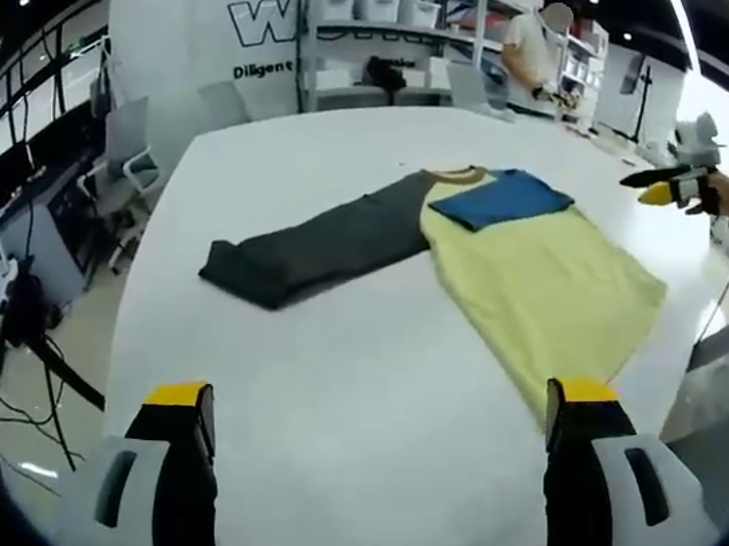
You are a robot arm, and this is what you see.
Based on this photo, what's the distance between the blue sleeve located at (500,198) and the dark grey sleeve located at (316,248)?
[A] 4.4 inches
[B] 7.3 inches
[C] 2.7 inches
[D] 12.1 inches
D

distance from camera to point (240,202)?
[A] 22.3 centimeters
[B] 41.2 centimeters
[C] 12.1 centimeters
B

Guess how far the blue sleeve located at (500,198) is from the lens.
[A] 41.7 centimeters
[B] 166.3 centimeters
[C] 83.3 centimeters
A

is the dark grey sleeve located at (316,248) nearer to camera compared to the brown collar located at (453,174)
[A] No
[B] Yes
B

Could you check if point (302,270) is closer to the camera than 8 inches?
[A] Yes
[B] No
B

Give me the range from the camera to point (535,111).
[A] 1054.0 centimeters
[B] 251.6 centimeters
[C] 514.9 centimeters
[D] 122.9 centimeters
D

